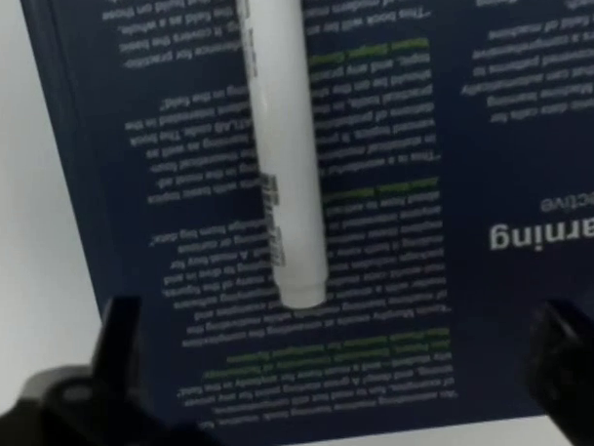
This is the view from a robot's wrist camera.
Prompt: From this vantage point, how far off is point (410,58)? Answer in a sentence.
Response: It's roughly 0.190 metres from the lens.

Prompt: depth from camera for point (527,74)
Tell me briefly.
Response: Depth: 0.194 metres.

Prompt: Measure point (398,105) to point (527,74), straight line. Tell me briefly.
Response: roughly 0.033 metres

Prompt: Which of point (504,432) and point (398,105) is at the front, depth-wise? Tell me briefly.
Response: point (398,105)

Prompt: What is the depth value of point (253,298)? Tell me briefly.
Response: 0.210 metres, roughly.

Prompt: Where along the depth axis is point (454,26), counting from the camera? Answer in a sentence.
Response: That's 0.189 metres.

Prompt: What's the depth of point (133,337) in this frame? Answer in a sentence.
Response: Point (133,337) sits about 0.134 metres away.

